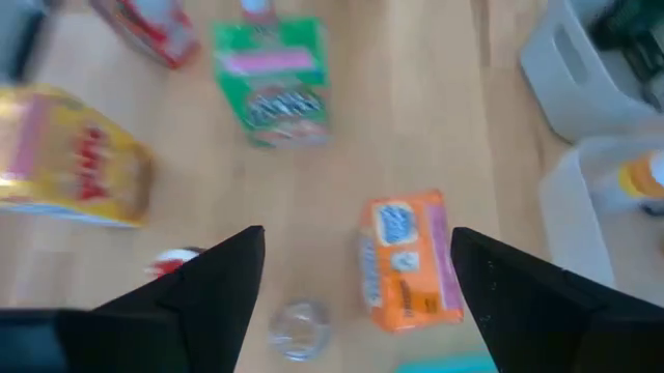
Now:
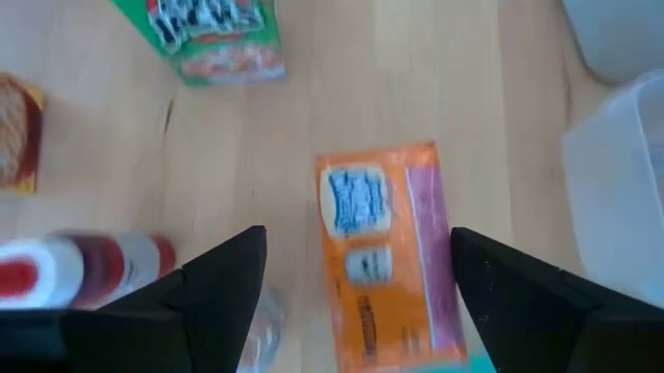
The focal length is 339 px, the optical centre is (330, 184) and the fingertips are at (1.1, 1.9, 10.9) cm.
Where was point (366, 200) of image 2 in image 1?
[402, 223]
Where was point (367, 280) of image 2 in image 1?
[404, 270]
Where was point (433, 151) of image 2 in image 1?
[439, 196]
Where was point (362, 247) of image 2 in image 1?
[401, 250]
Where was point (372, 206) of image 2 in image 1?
[406, 227]
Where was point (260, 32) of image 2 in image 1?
[314, 113]
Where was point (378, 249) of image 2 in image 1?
[410, 251]
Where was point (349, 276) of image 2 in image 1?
[393, 267]
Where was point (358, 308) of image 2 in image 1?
[400, 286]
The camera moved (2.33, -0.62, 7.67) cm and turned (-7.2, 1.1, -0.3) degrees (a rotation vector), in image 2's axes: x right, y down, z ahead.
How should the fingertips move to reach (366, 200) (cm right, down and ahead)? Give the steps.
In image 1: (402, 223)
Lens distortion: small
Corrected for the turn = (402, 223) rotated by (7.2, -1.1, 0.3) degrees = (395, 181)
Shift in x = 395 − 366 = 29 px
Pixels from centre = 395 − 330 = 65 px
Depth = (focal length × move right − pixels from centre × move ahead) ÷ shift = (339 × 2.33 − 65 × 7.67) ÷ 29 = (789.87 − 498.55) ÷ 29 = 291.32 ÷ 29 = 10.0 cm
Right of the camera = (x − centre x) × depth ÷ focal length = (366 − 330) × 10.0 ÷ 339 = 1.1 cm
Down from the camera = (y − centre y) × depth ÷ focal length = (200 − 184) × 10.0 ÷ 339 = 0.5 cm
From the fingertips = (right, down, depth) − fingertips = (1.1, 0.5, 10.0) − (1.1, 1.9, 10.9) = (0.0, -1.4, -0.9) cm
Between the fingers? maybe
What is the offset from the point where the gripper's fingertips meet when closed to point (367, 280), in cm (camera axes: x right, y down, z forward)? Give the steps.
In image 1: (404, 270)
Lens distortion: small
Corrected for the turn = (404, 270) rotated by (7.2, -1.1, 0.3) degrees = (395, 226)
Shift in y = 226 − 280 = -54 px
Pixels from centre = 226 − 184 = 42 px
Depth = (focal length × move down − pixels from centre × move ahead) ÷ shift = (339 × (-0.62) − 42 × 7.67) ÷ (-54) = (-210.18 − 322.14) ÷ (-54) = -532.32 ÷ (-54) = 9.9 cm
Right of the camera = (x − centre x) × depth ÷ focal length = (367 − 330) × 9.9 ÷ 339 = 1.1 cm
Down from the camera = (y − centre y) × depth ÷ focal length = (280 − 184) × 9.9 ÷ 339 = 2.8 cm
From the fingertips = (right, down, depth) − fingertips = (1.1, 2.8, 9.9) − (1.1, 1.9, 10.9) = (0.0, 0.9, -1.0) cm
Between the fingers? yes
